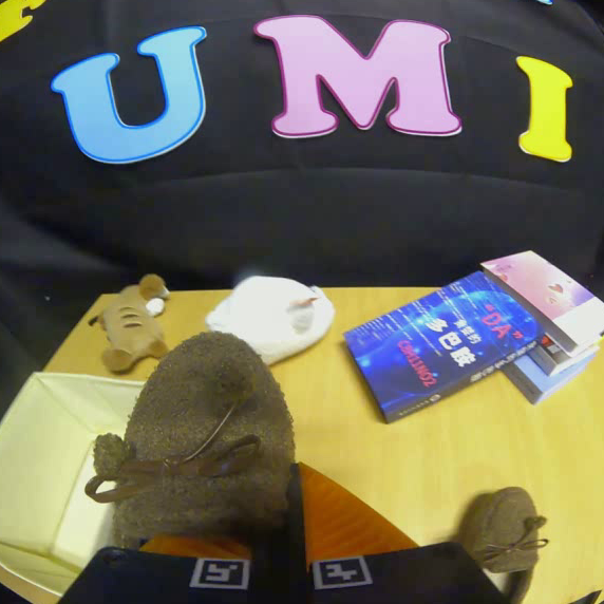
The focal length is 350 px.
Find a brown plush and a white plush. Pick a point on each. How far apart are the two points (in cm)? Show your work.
Brown plush: at (133, 324), depth ≈ 58.4 cm
White plush: at (272, 317), depth ≈ 48.5 cm
Gap across the image ≈ 25.4 cm
Depth gap = 58.4 − 48.5 = 9.9 cm
Straight-line distance = √(gap across the image² + depth gap²) = √(25.4² + 9.9²) = 27.3 cm
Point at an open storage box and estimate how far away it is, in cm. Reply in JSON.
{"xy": [30, 473], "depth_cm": 31.8}
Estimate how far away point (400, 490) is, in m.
0.35
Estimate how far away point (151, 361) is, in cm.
58.9
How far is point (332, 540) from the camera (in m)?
0.08
